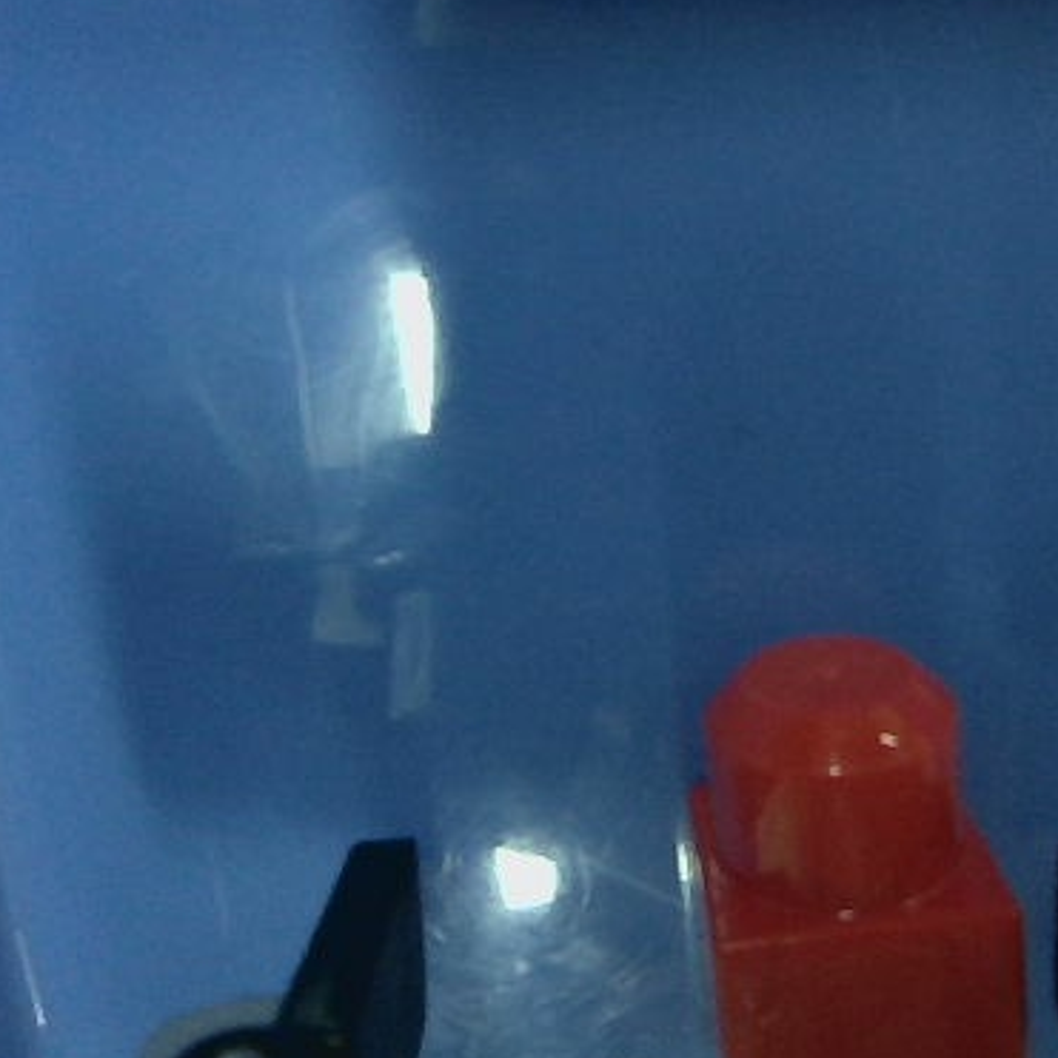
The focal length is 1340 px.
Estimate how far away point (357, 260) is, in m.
0.17
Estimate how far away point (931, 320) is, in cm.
17.1
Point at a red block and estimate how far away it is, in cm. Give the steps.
Position in the image: (856, 882)
Edges: (694, 870), (996, 863)
Apparent size = sqrt((996 - 694)^2 + (870 - 863)^2) = 302 px
True size: about 3.7 cm
Depth = focal length * true size / apparent size = 1340 * 3.7 / 302 = 16.4 cm
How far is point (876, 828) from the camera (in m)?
0.15
